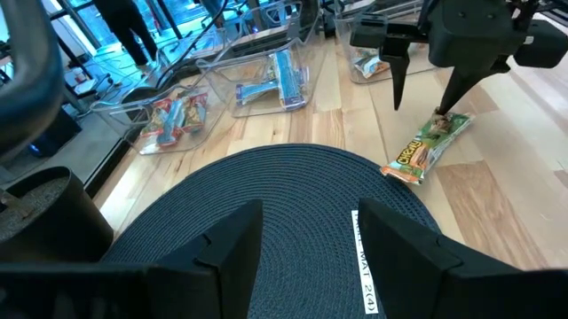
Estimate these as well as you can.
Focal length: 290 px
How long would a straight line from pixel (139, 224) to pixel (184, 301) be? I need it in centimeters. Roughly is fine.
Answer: Around 37 cm.
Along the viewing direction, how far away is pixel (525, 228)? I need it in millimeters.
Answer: Around 223 mm.
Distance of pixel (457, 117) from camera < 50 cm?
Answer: Yes.
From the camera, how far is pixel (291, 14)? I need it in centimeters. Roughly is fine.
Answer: Around 67 cm.
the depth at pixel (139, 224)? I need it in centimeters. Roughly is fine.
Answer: Around 37 cm.
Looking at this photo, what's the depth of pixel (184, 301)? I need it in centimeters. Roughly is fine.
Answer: Around 5 cm.
